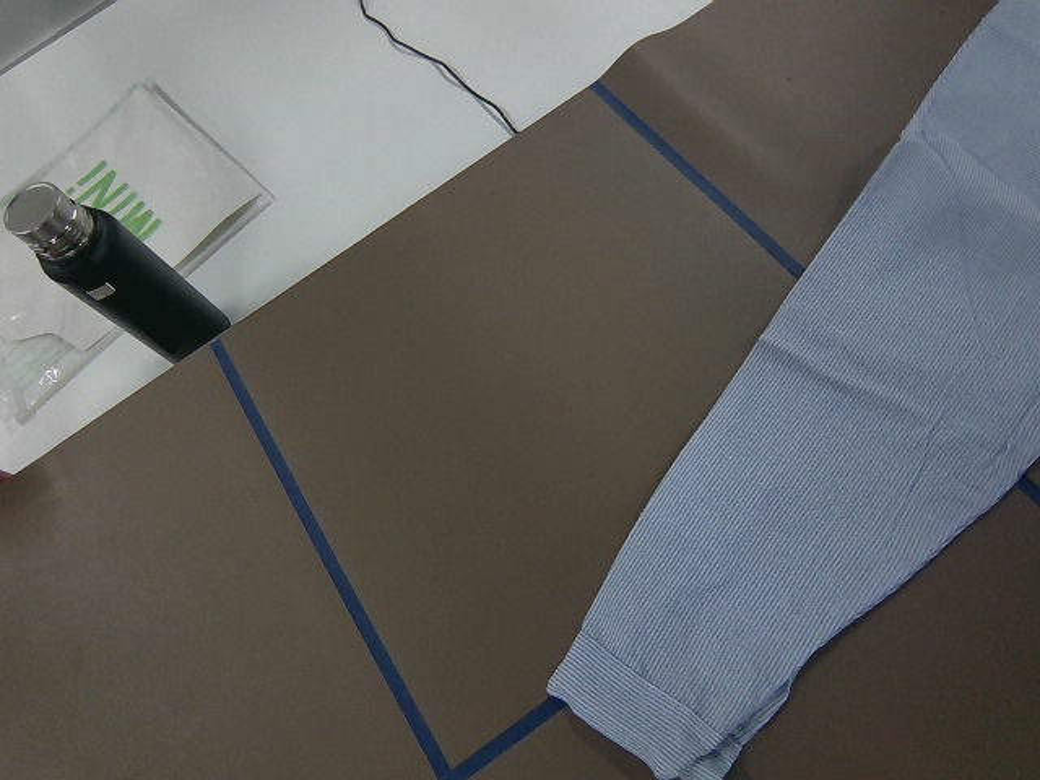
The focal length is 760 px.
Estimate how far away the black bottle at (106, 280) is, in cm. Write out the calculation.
Actual span ~ 6.6 cm
Opposite edges: (90, 304), (137, 238)
Span in pixels = sqrt((137 - 90)**2 + (304 - 238)**2) = 81 px
Depth = focal length * actual span / span in pixels = 760 * 6.6 / 81 = 61.9 cm
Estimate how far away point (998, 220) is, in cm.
53.9
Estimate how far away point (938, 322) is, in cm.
52.2
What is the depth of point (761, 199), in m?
0.590
